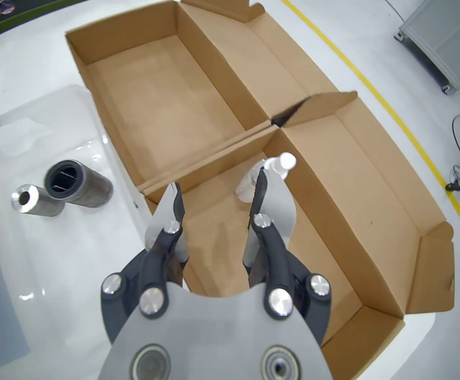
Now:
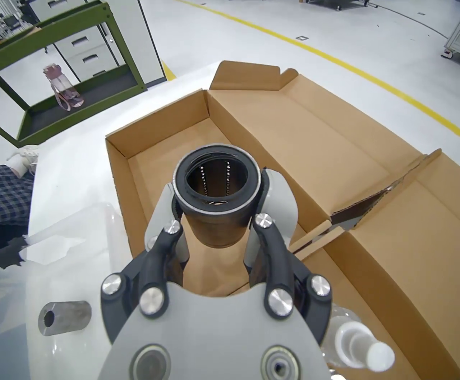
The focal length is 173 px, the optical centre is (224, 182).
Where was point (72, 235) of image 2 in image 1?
[43, 121]
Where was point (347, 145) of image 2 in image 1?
[293, 83]
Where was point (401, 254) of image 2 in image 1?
[313, 149]
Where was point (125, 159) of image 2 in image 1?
[84, 65]
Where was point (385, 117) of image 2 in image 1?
[333, 82]
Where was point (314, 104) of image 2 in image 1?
[275, 44]
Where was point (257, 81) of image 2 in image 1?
[226, 6]
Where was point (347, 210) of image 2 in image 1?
[283, 115]
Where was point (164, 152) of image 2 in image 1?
[128, 62]
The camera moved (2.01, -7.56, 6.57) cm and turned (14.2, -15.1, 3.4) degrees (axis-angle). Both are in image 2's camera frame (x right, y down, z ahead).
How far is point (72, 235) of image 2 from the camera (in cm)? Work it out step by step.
In image 1: (43, 121)
Lens distortion: too large to triangulate
Estimated depth ~ 21.5 cm
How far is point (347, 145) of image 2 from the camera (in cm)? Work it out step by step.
In image 1: (293, 83)
Lens distortion: too large to triangulate
Estimated depth ~ 31.0 cm
